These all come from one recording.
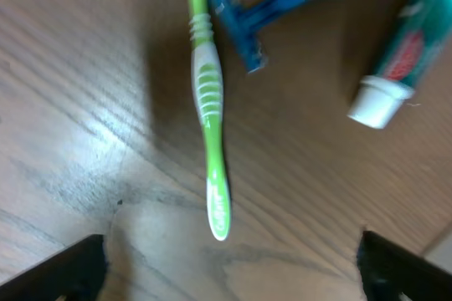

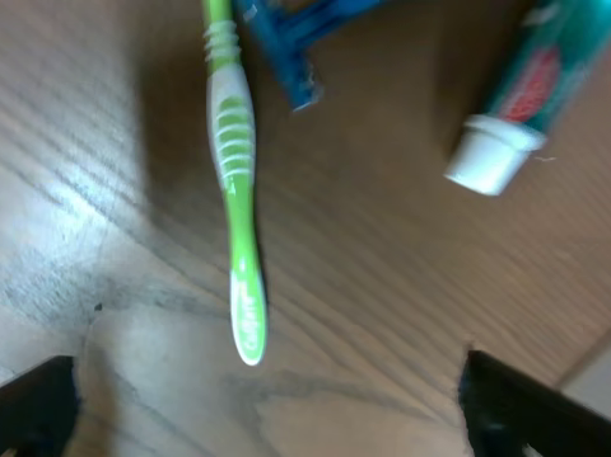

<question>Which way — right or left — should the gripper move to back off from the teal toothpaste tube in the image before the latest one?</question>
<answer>Left.</answer>
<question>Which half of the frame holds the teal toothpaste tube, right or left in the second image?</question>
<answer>Right.</answer>
